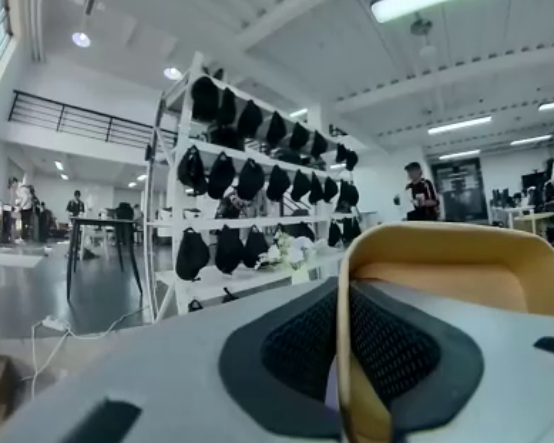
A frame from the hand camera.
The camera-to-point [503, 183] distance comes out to 3.68 m.
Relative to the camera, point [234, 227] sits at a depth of 1.29 m.
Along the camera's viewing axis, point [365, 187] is 5.29 m out.
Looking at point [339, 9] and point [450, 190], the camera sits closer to point [339, 9].
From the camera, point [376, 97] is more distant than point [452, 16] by 1.57 m.
